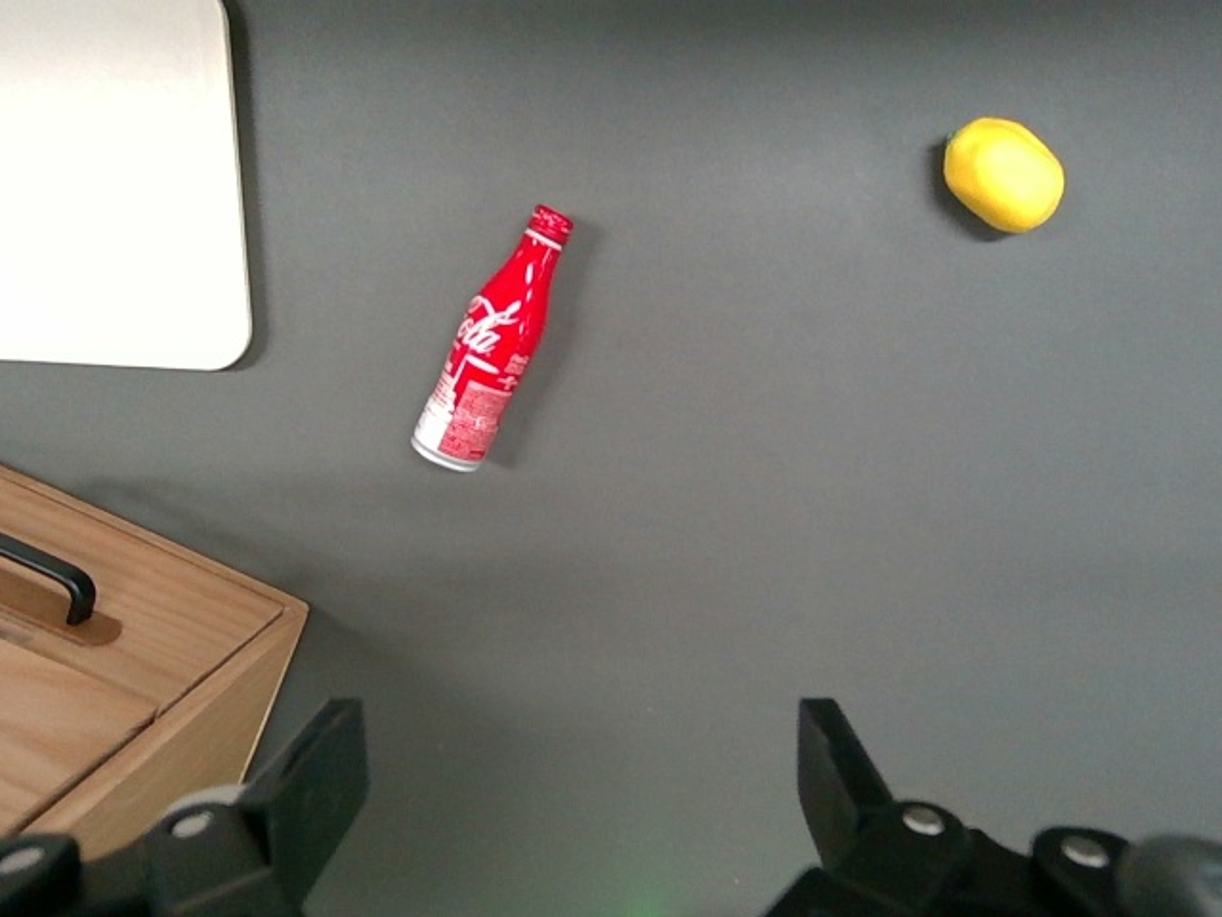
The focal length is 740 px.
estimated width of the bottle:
5.0 cm.
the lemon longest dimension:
8.1 cm.
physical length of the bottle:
18.9 cm.
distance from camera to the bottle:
49.0 cm.
